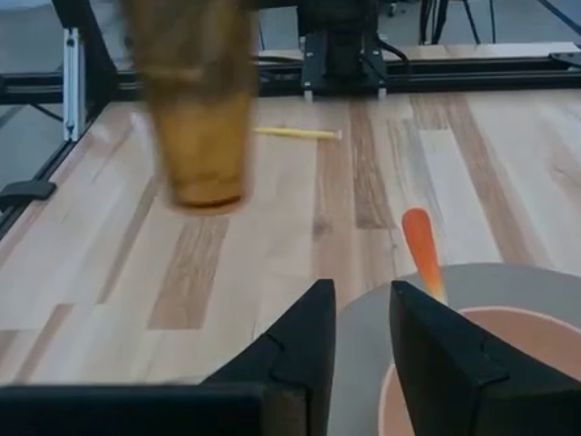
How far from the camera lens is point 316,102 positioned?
2.039 ft

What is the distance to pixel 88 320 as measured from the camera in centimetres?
36.4

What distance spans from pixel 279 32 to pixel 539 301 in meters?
0.78

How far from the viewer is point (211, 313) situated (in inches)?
14.07

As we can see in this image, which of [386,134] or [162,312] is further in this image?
[386,134]

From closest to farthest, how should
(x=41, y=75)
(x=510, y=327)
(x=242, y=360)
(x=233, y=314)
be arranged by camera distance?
(x=242, y=360) → (x=510, y=327) → (x=233, y=314) → (x=41, y=75)

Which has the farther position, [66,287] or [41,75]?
[41,75]

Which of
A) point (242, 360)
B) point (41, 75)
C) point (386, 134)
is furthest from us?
point (41, 75)

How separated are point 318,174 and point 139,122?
28.9 centimetres

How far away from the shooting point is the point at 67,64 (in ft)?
1.98

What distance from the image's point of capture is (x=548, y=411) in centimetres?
4.1

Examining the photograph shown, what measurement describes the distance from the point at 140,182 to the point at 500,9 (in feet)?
12.47

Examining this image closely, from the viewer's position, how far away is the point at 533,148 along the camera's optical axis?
0.49 metres

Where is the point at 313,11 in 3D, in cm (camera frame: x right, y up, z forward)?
(3.2, 27.6, 56.7)

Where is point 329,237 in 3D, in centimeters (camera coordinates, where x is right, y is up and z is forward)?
(3.8, -1.9, 41.1)

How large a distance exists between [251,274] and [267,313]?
0.05 meters

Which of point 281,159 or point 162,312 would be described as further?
point 281,159

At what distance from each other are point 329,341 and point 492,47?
2.508 ft

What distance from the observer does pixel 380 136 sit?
1.769 ft

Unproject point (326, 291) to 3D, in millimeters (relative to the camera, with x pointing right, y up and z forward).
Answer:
(9, -17, 99)

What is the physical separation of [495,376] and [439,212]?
1.270ft

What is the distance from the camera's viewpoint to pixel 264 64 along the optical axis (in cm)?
68.7

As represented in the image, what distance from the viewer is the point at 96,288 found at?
0.39m
